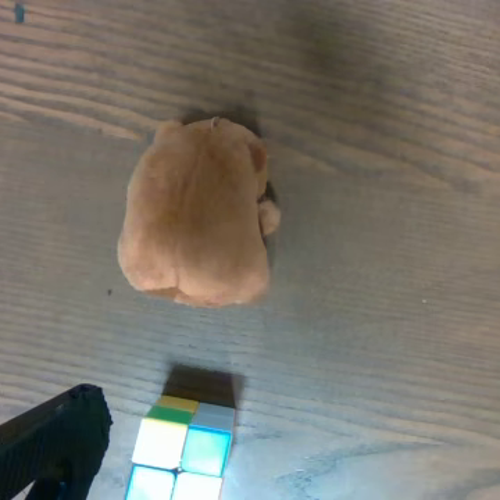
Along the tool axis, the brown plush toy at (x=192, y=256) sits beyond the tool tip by 133 mm.
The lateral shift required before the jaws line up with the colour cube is 74 mm left.
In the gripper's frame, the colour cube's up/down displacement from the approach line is 136 mm down.
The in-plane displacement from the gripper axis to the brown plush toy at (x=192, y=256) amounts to 62 mm left and 31 mm down.
